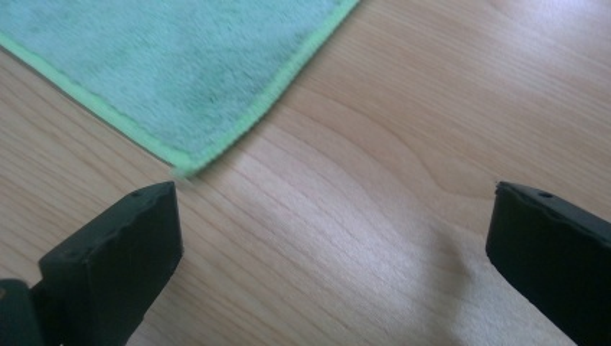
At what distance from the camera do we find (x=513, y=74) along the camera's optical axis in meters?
0.14

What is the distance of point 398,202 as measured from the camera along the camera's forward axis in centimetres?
11.6

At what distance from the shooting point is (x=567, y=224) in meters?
0.06

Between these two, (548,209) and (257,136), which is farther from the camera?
(257,136)

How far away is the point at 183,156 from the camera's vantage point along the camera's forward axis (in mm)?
123

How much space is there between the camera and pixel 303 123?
0.13 metres

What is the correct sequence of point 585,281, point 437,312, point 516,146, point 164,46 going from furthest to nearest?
point 164,46 > point 516,146 > point 437,312 > point 585,281

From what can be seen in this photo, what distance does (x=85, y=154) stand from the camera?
125 millimetres

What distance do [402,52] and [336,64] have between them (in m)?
0.03

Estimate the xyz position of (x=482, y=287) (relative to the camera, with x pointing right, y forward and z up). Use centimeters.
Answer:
(6.0, 10.5, -3.9)

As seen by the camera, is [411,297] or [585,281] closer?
[585,281]

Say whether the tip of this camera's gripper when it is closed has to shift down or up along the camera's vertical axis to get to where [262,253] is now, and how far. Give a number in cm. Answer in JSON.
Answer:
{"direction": "down", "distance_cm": 2.1}

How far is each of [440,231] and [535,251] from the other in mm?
41

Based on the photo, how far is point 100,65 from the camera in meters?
0.14

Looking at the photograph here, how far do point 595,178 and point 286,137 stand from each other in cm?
12.2

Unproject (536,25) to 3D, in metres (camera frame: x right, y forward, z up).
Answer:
(0.115, 0.154, 0.073)

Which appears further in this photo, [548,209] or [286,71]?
[286,71]

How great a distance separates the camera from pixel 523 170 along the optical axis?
12.2 centimetres

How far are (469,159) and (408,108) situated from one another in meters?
0.03

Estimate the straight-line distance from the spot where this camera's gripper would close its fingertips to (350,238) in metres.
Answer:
0.02

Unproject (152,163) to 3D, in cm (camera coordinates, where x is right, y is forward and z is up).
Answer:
(-6.0, 12.3, 0.4)

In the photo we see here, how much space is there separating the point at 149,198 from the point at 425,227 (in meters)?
0.09

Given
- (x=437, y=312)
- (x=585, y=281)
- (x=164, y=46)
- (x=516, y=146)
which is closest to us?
(x=585, y=281)

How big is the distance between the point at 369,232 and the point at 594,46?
14.4 cm

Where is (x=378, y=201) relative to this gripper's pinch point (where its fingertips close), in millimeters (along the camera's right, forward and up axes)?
(18, 4, -4)

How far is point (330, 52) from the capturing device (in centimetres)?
14.7

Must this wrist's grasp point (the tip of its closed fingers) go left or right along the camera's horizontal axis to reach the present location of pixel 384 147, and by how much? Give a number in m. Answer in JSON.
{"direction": "right", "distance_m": 0.023}
